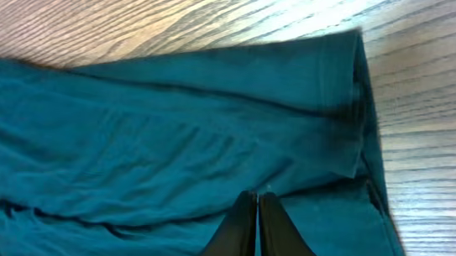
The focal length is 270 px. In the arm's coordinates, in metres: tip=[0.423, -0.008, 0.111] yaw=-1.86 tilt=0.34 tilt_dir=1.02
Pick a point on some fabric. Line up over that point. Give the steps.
Fabric: at (134, 140)
Where the gripper would land: (309, 104)
Gap right in the picture ≈ -0.170 m
Gap up in the picture ≈ -0.059 m
Picture right, in the arm's axes = (cos(yaw), sin(yaw)) = (cos(-1.86), sin(-1.86)) = (-0.285, -0.958)
Picture up, in the arm's axes = (-sin(yaw), cos(yaw)) = (0.958, -0.285)
Move = gap right × picture right + gap up × picture up = -0.170 × (-0.285, -0.958) + (-0.059) × (0.958, -0.285) = (-0.008, 0.180) m
Goal = tip + move = (0.423, -0.008) + (-0.008, 0.180) = (0.415, 0.172) m
Distance to move = √((-0.008)² + 0.180²) = 0.180 m
Already lined up (within 0.02 m)? 0.180 ≥ 0.02, so no
